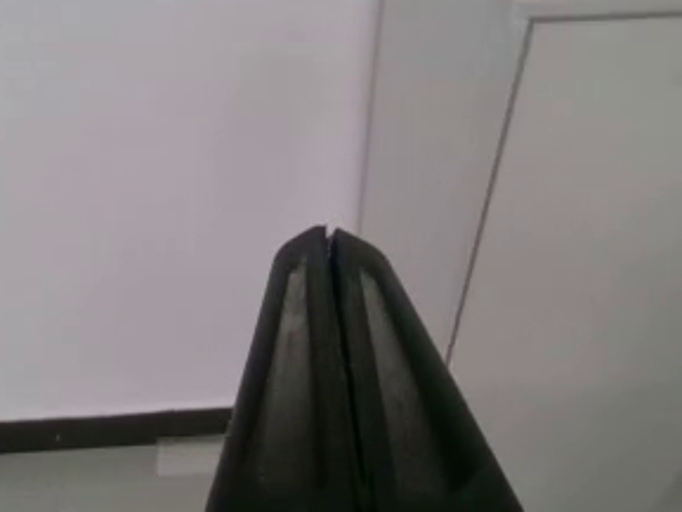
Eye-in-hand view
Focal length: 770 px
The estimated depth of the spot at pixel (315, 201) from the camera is 78.6cm.
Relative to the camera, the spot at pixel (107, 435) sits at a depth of 99.9cm.
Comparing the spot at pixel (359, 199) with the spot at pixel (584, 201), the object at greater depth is the spot at pixel (359, 199).
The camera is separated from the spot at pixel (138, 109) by 68.5cm.
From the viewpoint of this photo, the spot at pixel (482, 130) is 41.9cm away.
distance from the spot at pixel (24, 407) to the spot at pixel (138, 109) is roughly 46.9cm
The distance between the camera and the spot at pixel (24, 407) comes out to 94.6cm.
